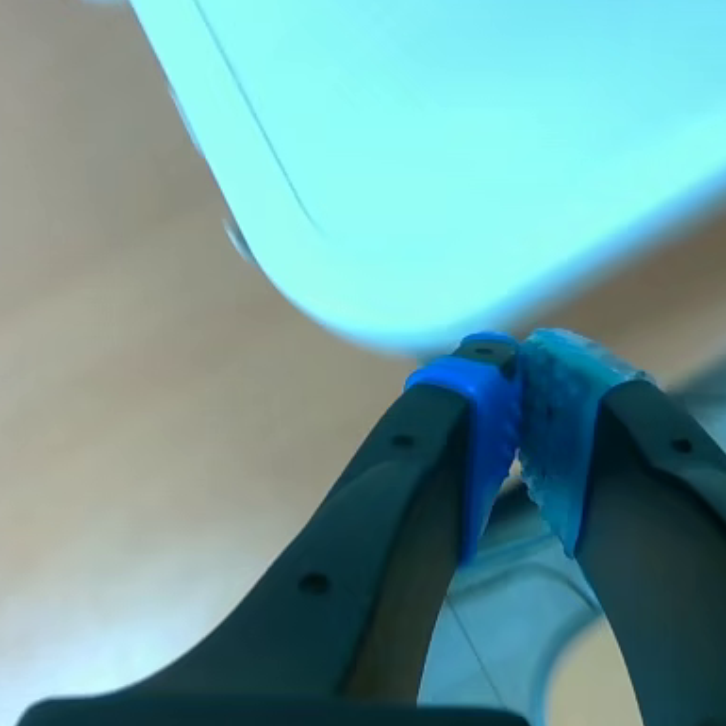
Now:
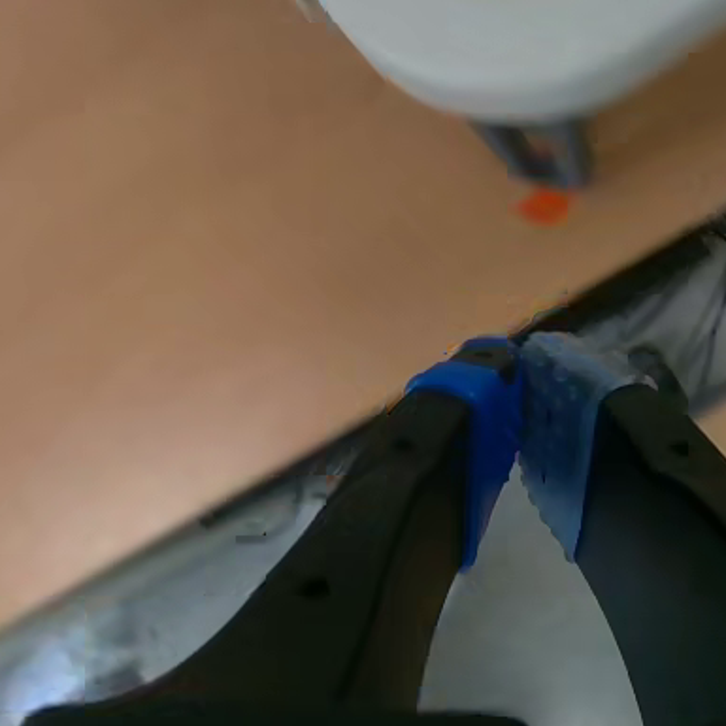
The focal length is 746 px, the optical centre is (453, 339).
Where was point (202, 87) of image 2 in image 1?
[175, 285]
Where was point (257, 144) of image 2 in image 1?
[220, 336]
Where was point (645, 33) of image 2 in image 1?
[512, 290]
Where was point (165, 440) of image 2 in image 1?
[103, 616]
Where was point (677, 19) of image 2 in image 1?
[537, 281]
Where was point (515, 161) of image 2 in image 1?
hidden
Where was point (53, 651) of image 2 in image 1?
out of view
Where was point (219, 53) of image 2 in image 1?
[193, 257]
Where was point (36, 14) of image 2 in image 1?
[35, 215]
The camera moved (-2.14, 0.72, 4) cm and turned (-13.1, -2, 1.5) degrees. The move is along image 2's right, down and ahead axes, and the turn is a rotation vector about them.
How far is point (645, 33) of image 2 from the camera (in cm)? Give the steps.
In image 1: (512, 290)
Lens distortion: small
Without the rotation = (512, 290) rotated by (13.1, 2, -1.5) degrees = (538, 110)
Disparity in x = 538 - 645 = -107 px
Pixels from centre = 538 - 453 = 85 px
Depth = (focal length * move right - pixels from centre * move ahead) / disparity = (746 * (-2.14) - 85 * 4) / (-107) = (-1596.44 - 340) / (-107) = -1936.44 / (-107) = 18.1 cm
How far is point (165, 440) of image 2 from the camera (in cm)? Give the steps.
In image 1: (103, 616)
Lens distortion: small
Without the rotation = (103, 616) rotated by (13.1, 2, -1.5) degrees = (157, 439)
Disparity in x = 157 - 165 = -8 px, too small to triangulate
Depth by eye ≈ 45.4 cm
